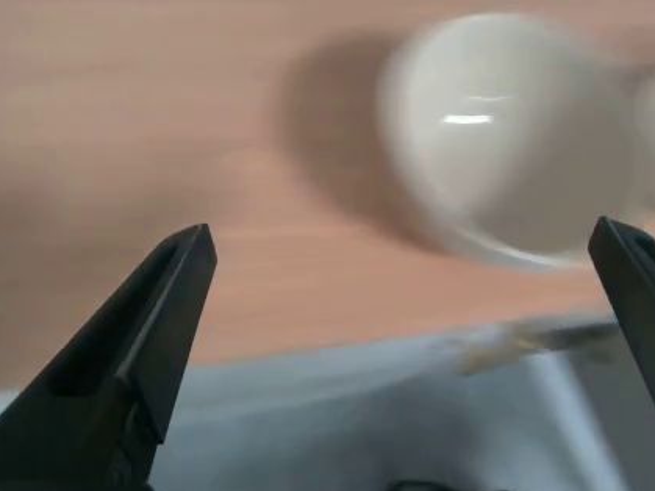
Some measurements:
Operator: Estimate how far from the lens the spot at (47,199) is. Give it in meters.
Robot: 0.222
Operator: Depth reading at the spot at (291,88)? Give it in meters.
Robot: 0.267
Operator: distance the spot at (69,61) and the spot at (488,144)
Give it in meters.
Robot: 0.212
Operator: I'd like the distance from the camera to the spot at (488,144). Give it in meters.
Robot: 0.275
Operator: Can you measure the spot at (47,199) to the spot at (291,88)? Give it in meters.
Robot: 0.124
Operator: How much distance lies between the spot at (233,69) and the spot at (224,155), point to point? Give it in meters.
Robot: 0.051
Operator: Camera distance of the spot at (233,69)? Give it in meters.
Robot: 0.265
